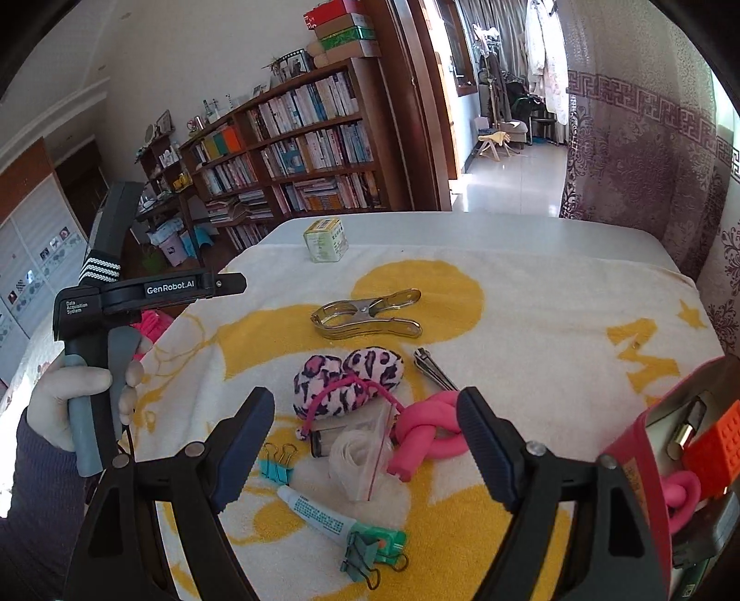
Prompt: The pink knot at <428, 437> or pixel <549, 261>, farther from camera?
Response: pixel <549, 261>

Prompt: How far back from the lens is the tube at <324, 513>? Use cm.
Response: 15 centimetres

Prompt: How far is pixel <390, 525> from where the picture was taken? Use cm.
Response: 15 centimetres

